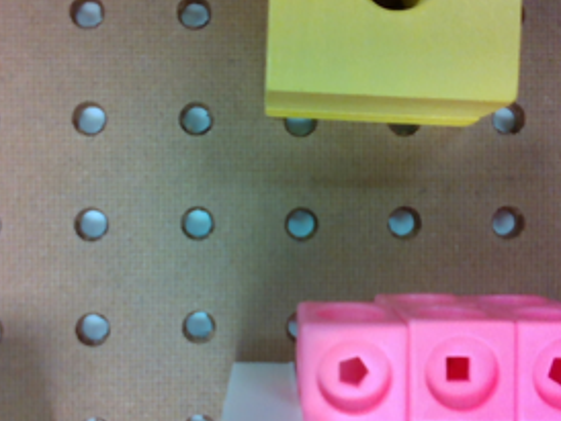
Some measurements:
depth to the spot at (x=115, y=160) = 15.2 cm.
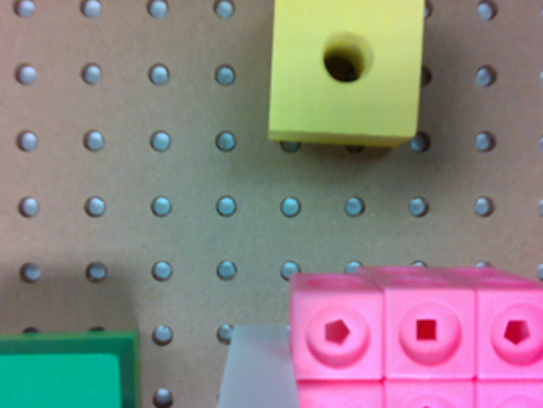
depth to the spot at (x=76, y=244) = 21.0 cm.
